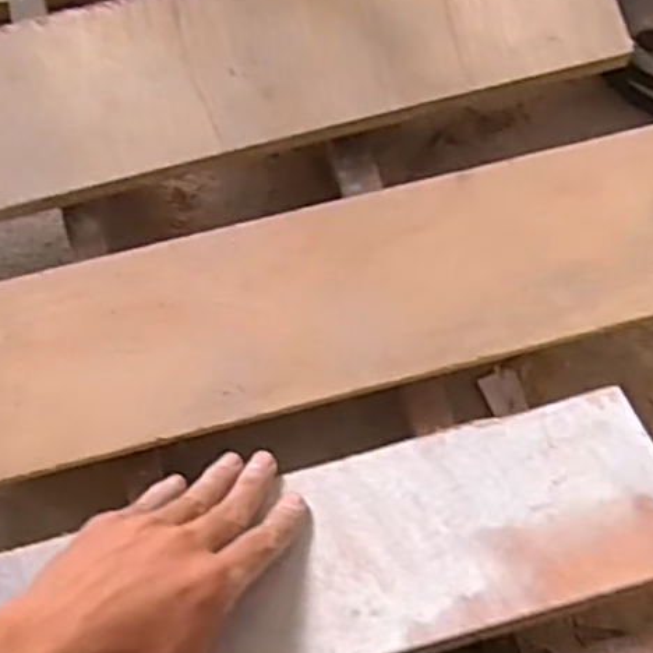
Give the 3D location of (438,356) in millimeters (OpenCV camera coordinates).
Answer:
(64, 17, 506)

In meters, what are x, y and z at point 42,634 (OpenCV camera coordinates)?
(-0.117, 0.126, 0.351)

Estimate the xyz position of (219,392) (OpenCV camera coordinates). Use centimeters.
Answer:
(-6.0, 3.7, 48.9)

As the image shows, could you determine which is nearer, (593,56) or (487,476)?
(487,476)

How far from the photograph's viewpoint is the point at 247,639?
421mm

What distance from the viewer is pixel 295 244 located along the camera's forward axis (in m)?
0.51

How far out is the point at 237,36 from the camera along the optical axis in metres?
0.55

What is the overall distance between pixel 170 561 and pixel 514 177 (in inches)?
11.86

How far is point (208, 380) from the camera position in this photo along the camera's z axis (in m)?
0.49

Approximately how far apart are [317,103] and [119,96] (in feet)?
0.39

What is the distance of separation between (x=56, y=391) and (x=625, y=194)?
34.8 cm

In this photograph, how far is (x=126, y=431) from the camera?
0.48 meters

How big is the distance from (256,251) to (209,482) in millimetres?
133

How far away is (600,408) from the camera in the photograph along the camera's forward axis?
0.49 metres

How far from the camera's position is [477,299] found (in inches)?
20.32

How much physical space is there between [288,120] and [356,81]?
48mm

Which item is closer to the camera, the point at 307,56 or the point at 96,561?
the point at 96,561

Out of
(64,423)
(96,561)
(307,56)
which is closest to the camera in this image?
(96,561)

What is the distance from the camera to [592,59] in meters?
0.56

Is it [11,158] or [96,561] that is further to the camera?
[11,158]

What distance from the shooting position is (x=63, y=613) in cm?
36.0

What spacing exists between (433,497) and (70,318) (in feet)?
0.74

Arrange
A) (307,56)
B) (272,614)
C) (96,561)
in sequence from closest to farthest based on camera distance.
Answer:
(96,561) → (272,614) → (307,56)
